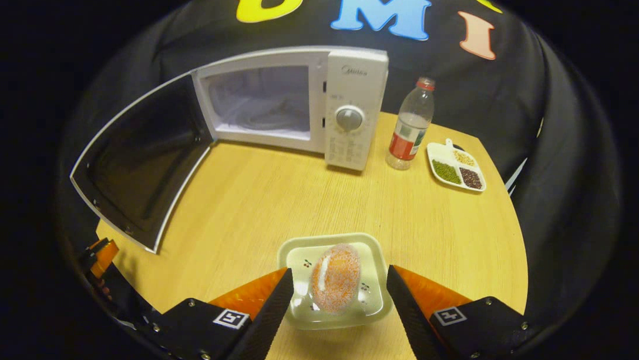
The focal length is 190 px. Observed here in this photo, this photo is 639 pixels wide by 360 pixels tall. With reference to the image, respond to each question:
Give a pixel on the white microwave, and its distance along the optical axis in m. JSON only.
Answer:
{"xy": [349, 113], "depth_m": 0.260}

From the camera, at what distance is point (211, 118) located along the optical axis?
1.259 ft

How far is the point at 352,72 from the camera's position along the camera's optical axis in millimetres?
212

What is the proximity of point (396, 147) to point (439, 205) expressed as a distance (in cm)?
15.3

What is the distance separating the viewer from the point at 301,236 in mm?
271

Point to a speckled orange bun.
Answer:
(336, 280)

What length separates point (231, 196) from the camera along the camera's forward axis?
33.1cm

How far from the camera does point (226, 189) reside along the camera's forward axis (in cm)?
34.2

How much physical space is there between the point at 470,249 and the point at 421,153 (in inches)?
11.04

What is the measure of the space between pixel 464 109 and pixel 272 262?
0.735 m

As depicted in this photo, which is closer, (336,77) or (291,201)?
(336,77)

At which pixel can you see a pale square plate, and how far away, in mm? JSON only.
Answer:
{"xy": [372, 254], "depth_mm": 238}

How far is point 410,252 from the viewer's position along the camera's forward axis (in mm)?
240

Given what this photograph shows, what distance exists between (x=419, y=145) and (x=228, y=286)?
1.410 ft

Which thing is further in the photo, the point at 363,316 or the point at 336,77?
the point at 336,77

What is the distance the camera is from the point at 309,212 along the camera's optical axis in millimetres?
304

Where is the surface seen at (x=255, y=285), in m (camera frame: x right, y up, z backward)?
(-0.047, -0.081, -0.106)

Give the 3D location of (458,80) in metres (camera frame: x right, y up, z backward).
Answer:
(0.435, 0.386, -0.403)

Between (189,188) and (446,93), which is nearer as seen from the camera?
(189,188)

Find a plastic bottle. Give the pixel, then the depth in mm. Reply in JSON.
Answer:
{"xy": [410, 125], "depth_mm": 291}

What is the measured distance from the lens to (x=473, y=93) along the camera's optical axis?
15.94 inches
